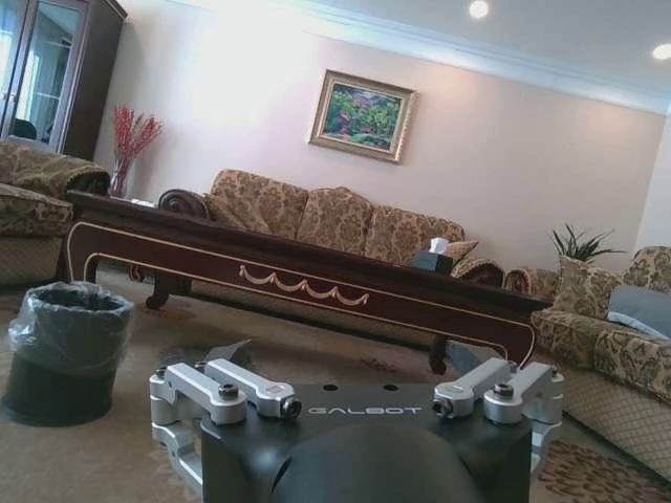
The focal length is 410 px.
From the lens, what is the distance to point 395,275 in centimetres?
141.8

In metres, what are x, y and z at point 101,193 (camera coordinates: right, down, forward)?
(-1.238, -0.331, 2.197)

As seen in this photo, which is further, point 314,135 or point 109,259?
point 314,135

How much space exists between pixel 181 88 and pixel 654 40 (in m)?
3.716

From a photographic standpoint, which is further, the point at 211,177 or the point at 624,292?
the point at 211,177

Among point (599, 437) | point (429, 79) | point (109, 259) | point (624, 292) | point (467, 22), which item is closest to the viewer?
point (109, 259)

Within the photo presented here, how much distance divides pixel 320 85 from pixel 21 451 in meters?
3.348

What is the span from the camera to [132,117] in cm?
335.2

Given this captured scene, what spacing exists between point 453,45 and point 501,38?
389 mm

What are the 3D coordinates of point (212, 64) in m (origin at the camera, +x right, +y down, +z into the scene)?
(-1.027, -1.651, 3.535)

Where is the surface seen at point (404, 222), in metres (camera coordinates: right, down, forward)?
(0.582, -0.252, 3.254)

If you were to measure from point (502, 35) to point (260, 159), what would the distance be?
2.258m

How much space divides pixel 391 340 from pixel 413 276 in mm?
1344

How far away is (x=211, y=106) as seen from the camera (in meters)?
3.549

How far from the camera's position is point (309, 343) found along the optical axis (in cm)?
218.2

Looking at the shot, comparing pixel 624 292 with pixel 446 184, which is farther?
pixel 446 184

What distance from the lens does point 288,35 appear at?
352.7 centimetres

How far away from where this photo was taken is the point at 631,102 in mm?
3568

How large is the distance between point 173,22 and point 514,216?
11.193 feet

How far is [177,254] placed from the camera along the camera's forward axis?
1.424 metres

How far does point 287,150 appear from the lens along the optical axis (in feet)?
11.689

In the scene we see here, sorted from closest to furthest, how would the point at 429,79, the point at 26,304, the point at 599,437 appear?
the point at 26,304 → the point at 599,437 → the point at 429,79

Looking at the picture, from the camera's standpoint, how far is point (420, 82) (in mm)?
3548
